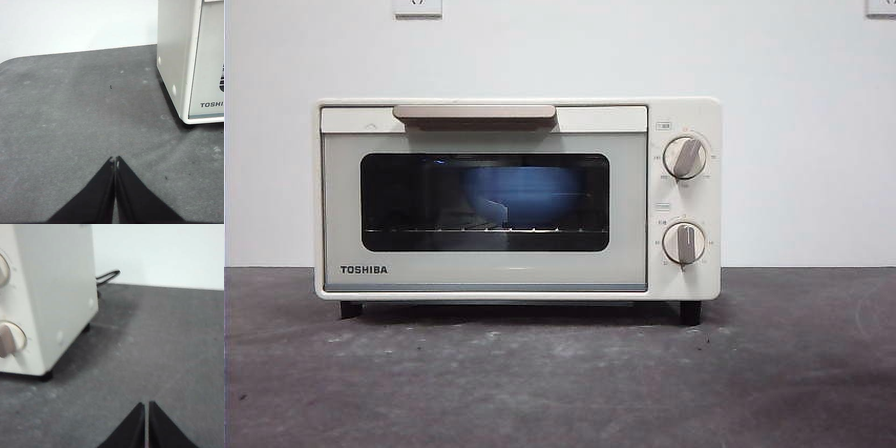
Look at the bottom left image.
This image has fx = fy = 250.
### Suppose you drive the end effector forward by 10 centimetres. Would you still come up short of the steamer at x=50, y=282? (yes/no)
yes

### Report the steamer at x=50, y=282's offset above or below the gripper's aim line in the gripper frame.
Roughly 3.7 centimetres up.

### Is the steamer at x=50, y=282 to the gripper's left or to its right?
Going by the photo, left.

